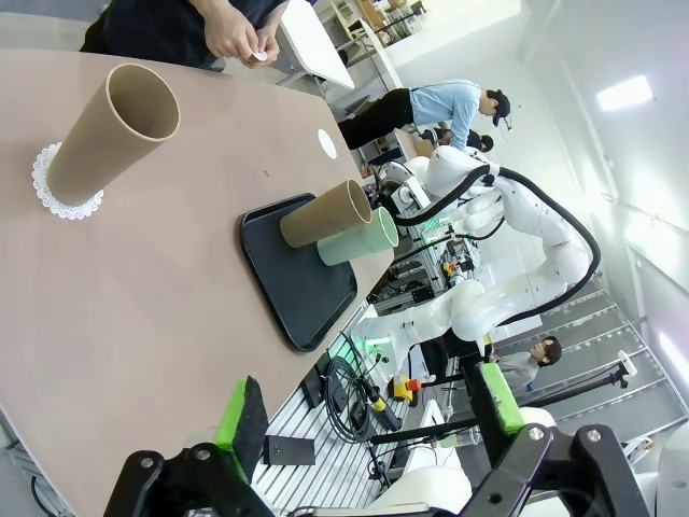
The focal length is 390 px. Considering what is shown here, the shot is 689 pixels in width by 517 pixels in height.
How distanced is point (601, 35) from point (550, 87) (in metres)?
1.581

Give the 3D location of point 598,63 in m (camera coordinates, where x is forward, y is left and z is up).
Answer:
(2.816, -2.434, 1.904)

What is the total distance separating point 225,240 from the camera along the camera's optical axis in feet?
1.905

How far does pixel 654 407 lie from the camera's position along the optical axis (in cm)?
255.3

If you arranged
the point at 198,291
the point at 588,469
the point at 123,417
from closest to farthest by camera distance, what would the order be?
the point at 588,469 → the point at 123,417 → the point at 198,291

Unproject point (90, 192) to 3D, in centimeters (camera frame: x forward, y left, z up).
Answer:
(34.4, 26.4, 7.3)

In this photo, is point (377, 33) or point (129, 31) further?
point (377, 33)

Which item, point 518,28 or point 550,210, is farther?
point 518,28

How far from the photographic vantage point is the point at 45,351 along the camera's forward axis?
285 millimetres

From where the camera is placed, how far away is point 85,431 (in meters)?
0.292

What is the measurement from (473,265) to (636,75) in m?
2.213

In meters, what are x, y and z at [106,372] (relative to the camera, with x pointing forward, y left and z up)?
(0.338, 0.244, -0.113)

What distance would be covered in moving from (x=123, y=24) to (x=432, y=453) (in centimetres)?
146.6

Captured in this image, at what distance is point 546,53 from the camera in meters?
3.761

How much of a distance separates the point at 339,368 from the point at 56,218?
815mm

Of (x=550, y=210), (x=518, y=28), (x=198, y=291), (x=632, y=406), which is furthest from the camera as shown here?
(x=518, y=28)

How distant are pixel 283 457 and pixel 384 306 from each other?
2044 millimetres

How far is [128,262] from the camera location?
1.343 feet

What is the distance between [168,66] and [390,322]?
36.45 inches

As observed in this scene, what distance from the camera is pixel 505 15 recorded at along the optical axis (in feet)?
11.432

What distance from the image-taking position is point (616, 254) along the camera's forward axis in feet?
12.856

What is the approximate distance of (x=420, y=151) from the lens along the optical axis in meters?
2.700
